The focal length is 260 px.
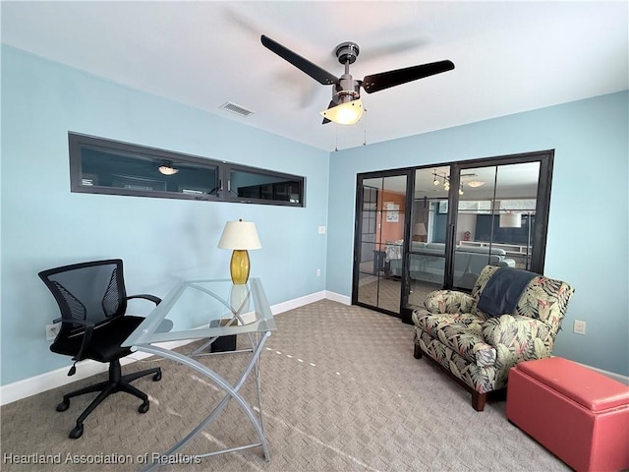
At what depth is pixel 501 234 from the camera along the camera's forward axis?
2.89 meters

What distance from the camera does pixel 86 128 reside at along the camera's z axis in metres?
2.12

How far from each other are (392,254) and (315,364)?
2.00 meters

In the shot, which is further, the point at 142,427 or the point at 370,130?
the point at 370,130

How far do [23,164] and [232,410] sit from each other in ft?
7.64

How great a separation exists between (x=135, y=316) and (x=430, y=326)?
104 inches

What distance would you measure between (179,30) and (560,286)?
129 inches

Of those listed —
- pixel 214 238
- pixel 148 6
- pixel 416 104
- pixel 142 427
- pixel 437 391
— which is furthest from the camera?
pixel 214 238

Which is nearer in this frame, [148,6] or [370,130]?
[148,6]

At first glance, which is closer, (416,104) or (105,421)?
(105,421)

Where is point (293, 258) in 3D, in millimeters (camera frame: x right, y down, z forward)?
(-319, 334, 3930)

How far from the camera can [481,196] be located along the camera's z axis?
3.00 meters

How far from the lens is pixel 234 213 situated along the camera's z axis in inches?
124

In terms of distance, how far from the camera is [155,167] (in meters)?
2.60

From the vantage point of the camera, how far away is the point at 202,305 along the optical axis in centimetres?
290

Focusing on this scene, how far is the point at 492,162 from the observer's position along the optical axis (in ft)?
9.45

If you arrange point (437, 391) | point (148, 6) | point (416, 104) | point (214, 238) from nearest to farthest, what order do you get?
point (148, 6), point (437, 391), point (416, 104), point (214, 238)

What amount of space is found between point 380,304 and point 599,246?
7.94 feet

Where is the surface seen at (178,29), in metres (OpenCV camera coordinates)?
(-0.84, -1.28, 1.61)

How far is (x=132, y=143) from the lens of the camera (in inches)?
92.9

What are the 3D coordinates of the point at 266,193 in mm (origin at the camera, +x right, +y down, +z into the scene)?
(-648, -582, 3543)

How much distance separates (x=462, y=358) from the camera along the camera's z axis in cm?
202

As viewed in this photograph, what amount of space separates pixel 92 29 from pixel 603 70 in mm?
3541
